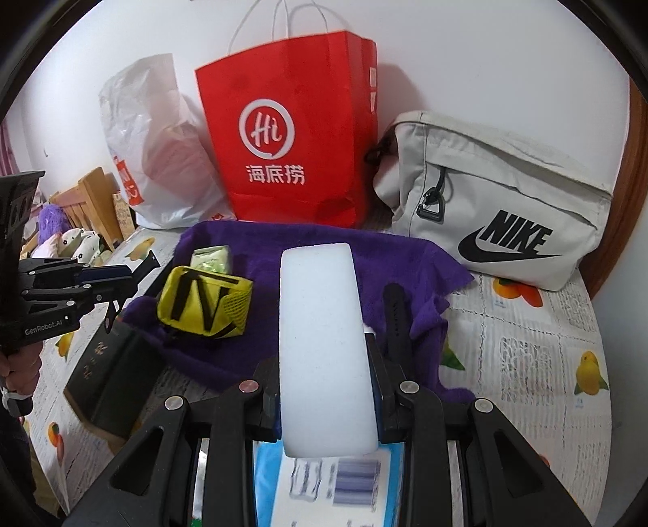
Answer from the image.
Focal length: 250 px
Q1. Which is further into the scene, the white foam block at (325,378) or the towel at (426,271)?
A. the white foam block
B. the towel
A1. B

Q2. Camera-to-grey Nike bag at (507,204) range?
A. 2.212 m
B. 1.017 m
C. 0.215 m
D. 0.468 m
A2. C

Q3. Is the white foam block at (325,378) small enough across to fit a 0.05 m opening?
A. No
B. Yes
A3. B

